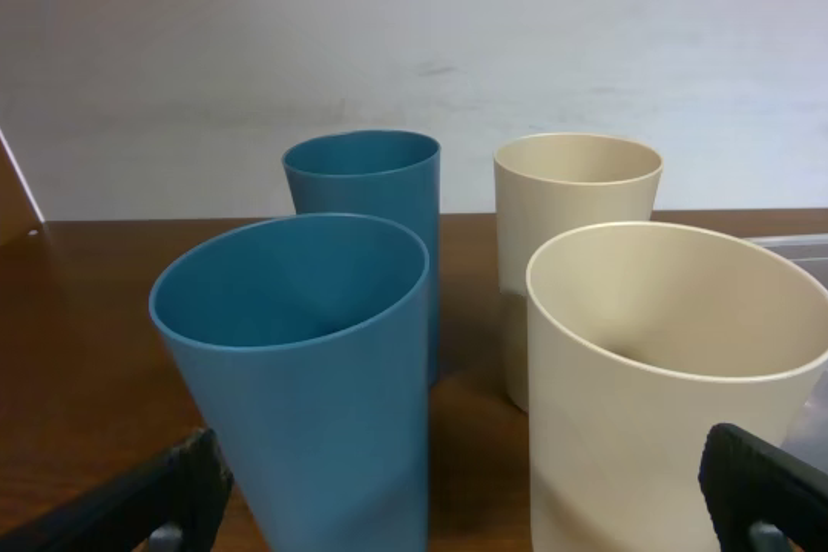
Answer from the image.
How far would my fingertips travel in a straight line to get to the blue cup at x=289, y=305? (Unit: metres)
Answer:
0.138
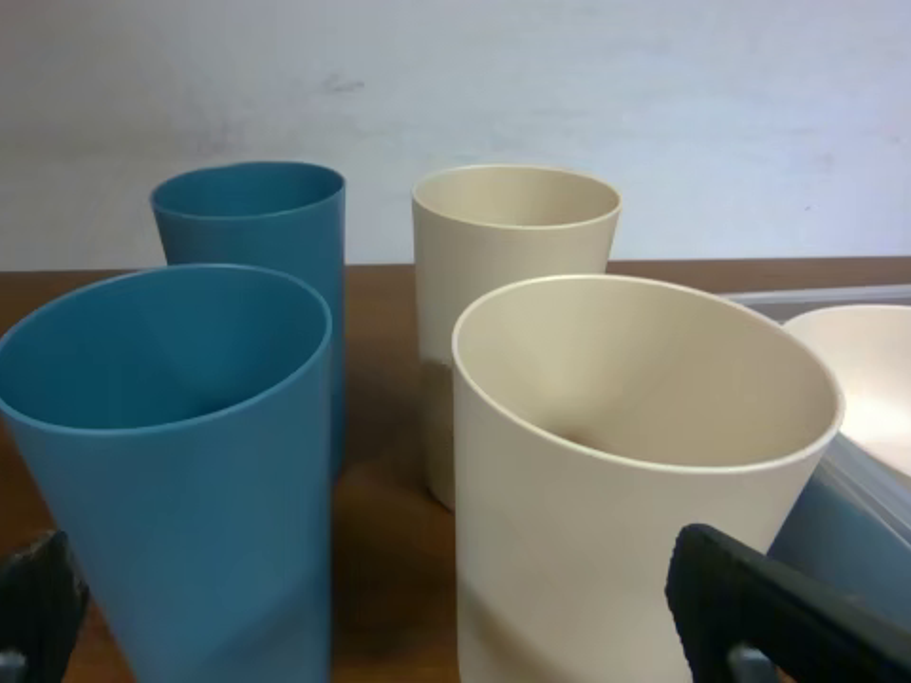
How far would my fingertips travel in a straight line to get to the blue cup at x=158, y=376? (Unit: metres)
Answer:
0.137
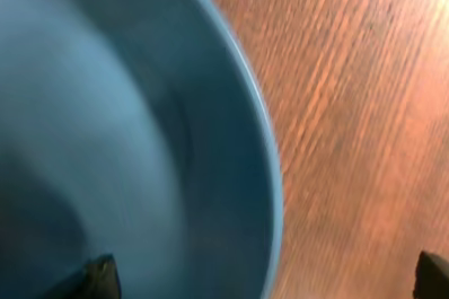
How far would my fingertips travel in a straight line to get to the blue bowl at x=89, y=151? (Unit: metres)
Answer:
0.097
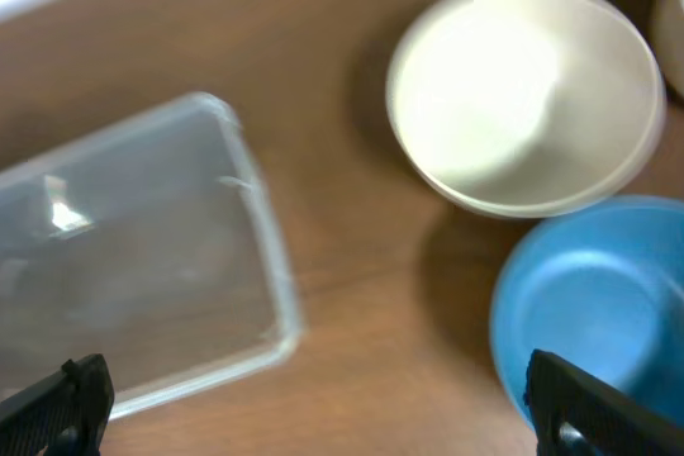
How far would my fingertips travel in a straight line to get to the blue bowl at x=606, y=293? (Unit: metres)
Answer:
0.299
